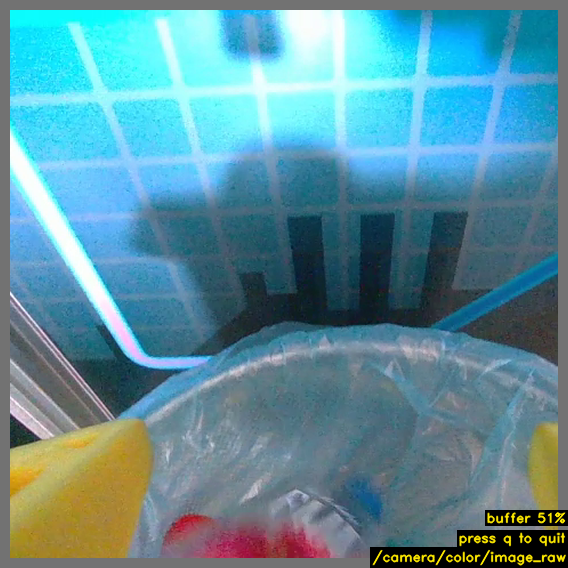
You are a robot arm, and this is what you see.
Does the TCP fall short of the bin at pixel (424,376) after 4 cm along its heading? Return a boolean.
True
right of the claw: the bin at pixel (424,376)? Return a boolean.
True
